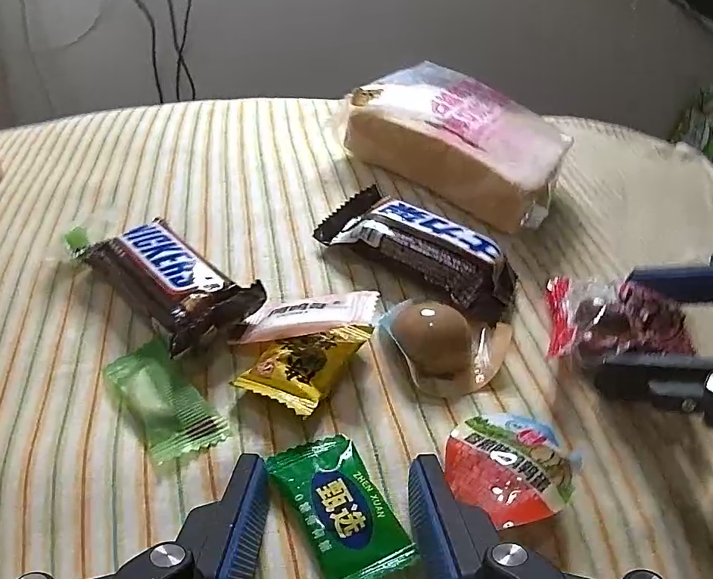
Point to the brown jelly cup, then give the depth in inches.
column 435, row 342, 5.9 in
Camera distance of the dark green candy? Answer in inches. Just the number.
4.2
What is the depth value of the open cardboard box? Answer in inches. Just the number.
not in the image
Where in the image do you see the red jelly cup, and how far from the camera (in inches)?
column 507, row 470, 4.4 in
